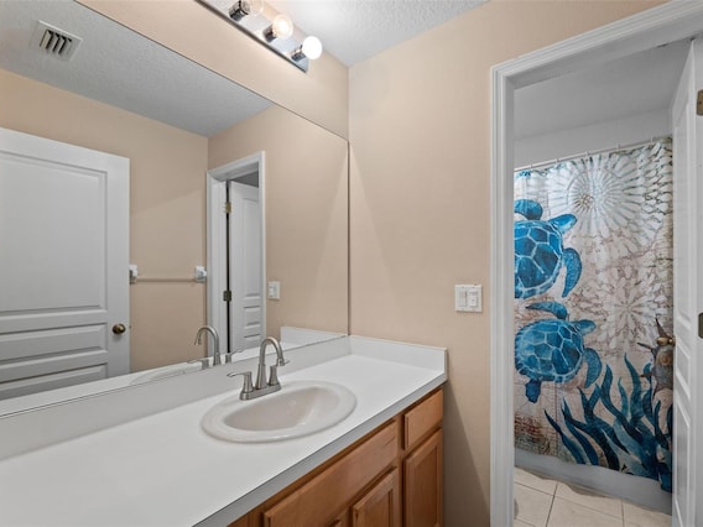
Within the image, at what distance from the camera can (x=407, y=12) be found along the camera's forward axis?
1.49 meters

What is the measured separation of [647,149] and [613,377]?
1320 mm

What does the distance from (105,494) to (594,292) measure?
240 cm

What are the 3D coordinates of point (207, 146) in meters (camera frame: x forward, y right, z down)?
(1.29, -0.51, -0.41)

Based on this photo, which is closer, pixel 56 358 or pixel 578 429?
pixel 56 358

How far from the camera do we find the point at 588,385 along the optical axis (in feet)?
6.86

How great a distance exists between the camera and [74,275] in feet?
3.26

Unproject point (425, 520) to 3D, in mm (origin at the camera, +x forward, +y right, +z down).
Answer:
(1364, 284, 984)

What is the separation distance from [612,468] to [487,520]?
1142 mm

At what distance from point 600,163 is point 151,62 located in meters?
2.33

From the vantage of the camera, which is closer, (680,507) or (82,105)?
(82,105)

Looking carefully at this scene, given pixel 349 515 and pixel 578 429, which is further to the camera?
pixel 578 429

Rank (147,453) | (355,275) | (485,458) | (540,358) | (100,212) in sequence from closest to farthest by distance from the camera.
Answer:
(147,453), (100,212), (485,458), (355,275), (540,358)

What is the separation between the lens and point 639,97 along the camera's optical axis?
1.89 meters

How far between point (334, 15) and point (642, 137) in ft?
6.06

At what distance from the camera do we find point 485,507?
1.41 meters

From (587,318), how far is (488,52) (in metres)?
1.63

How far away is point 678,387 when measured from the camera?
1.49 meters

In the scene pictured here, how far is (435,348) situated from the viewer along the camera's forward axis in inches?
60.7

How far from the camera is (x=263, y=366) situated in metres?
1.28

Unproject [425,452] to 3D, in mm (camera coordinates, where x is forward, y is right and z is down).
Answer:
(1361, 284, 721)

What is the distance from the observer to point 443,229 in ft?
5.02

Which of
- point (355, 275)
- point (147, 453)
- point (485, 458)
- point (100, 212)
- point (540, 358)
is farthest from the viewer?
point (540, 358)
